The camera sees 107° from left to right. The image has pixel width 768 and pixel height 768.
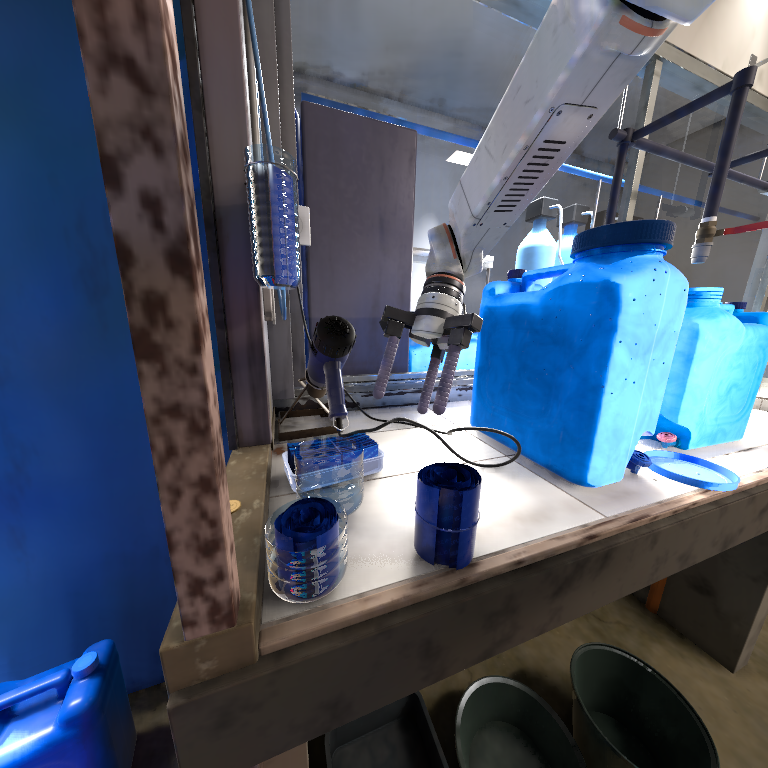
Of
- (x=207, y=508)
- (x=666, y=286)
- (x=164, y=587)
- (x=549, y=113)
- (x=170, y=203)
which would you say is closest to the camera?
(x=170, y=203)

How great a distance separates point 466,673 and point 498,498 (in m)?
0.911

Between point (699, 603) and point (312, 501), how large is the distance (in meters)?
1.513

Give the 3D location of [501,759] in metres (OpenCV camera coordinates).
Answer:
(0.304, 0.973, 0.735)

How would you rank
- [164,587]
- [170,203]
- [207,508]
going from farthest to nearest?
[164,587], [207,508], [170,203]

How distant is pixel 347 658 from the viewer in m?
0.247

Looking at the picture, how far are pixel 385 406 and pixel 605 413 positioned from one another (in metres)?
0.542

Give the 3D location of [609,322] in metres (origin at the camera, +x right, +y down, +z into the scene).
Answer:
(0.318, -0.087, 0.400)

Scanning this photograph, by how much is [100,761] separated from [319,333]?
3.335 ft

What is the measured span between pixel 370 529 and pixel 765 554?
1.300 meters

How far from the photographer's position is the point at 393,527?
36.3 centimetres

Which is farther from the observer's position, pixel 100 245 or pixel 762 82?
pixel 762 82

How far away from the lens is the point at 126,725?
701 millimetres

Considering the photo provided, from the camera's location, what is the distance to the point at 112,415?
0.688 metres

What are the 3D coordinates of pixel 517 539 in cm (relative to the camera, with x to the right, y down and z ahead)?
(16.4, 19.0, 34.7)

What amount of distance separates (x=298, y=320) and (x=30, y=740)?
973mm

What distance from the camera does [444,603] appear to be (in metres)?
0.278

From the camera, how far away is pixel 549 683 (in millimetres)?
895

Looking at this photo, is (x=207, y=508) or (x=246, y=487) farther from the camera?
(x=246, y=487)

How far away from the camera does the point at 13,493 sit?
657 millimetres

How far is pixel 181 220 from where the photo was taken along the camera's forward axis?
0.152 meters

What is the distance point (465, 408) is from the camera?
34.03 inches

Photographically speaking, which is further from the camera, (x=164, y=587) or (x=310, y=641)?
(x=164, y=587)
